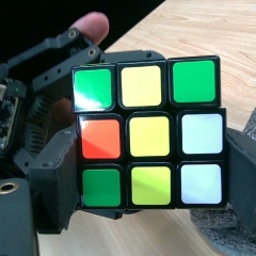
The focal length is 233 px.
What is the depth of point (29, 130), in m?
0.15
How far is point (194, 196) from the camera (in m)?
0.09
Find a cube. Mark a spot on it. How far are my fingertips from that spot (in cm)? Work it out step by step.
Where the fingertips would meet: pixel (147, 141), depth ≈ 11.2 cm
Cube: pixel (149, 132), depth ≈ 8.6 cm
Forward = object depth - fingertip depth = 8.6 - 11.2 = -2.6 cm
Right of the fingertips ≈ -0.1 cm
Down from the fingertips ≈ -0.5 cm
Distance = √(forward² + right² + down²) = √((-2.6)² + (-0.1)² + (-0.5)²) = 2.6 cm
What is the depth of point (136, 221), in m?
0.22
